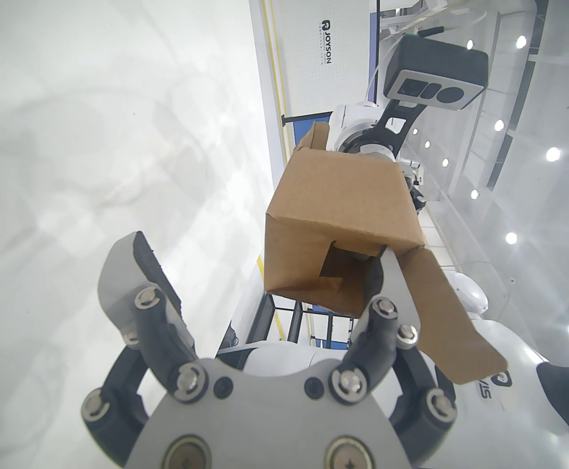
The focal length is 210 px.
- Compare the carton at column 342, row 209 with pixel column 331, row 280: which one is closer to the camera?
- the carton at column 342, row 209
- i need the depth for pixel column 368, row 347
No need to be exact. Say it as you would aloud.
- seven centimetres
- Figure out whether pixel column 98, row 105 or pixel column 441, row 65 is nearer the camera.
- pixel column 441, row 65
